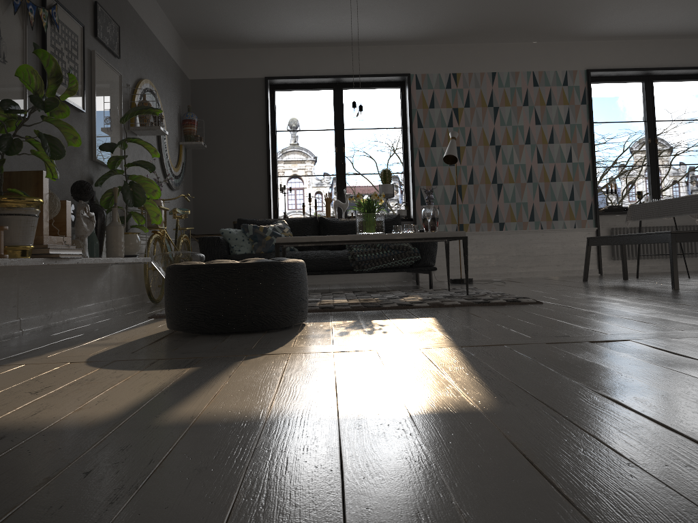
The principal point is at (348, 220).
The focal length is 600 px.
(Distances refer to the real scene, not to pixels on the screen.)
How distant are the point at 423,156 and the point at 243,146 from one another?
7.42 feet

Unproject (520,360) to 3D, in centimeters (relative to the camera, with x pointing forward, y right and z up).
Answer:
(191, 54, -44)

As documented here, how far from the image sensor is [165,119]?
20.9 ft

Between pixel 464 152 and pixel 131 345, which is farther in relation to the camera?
pixel 464 152

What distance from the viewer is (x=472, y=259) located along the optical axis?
7524 mm

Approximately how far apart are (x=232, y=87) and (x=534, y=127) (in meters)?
3.85

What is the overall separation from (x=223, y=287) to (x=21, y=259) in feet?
2.91

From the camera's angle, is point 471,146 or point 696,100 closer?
point 471,146

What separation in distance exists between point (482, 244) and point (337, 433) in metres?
6.57

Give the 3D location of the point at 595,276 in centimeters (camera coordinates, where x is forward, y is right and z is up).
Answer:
(715, 292, -67)

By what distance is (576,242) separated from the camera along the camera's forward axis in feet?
24.9

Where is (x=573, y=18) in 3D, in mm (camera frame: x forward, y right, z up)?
(6972, 2597, 2333)

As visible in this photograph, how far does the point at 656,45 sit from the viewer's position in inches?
306

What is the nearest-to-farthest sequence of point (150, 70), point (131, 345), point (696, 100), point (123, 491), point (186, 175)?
point (123, 491)
point (131, 345)
point (150, 70)
point (186, 175)
point (696, 100)

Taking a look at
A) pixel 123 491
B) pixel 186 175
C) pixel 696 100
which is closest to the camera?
pixel 123 491

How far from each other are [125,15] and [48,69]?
8.86ft

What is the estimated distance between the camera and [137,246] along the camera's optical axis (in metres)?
4.34

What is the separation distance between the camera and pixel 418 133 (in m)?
7.60

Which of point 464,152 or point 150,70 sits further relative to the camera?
point 464,152

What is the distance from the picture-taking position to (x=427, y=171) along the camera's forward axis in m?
7.58

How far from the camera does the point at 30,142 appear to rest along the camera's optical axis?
9.37 ft

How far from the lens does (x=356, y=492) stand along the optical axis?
0.89 metres

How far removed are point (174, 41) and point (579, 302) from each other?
17.1 ft
